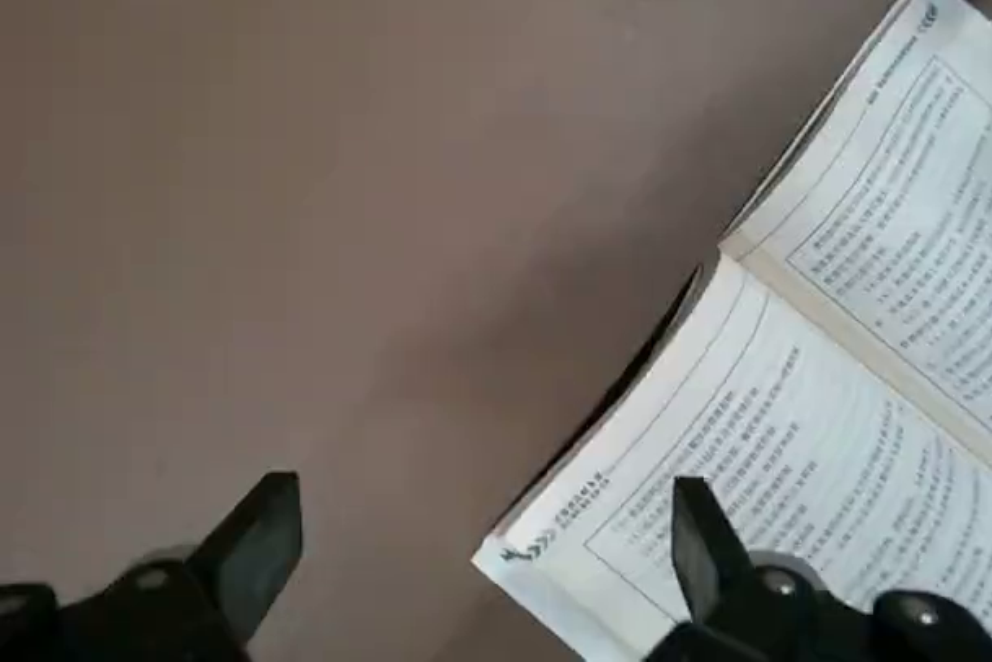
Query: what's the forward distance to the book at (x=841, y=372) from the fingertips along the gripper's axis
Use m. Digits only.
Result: 0.089
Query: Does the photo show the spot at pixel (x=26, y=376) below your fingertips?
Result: no
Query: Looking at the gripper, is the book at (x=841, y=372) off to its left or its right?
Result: right
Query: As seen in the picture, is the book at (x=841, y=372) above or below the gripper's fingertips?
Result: above
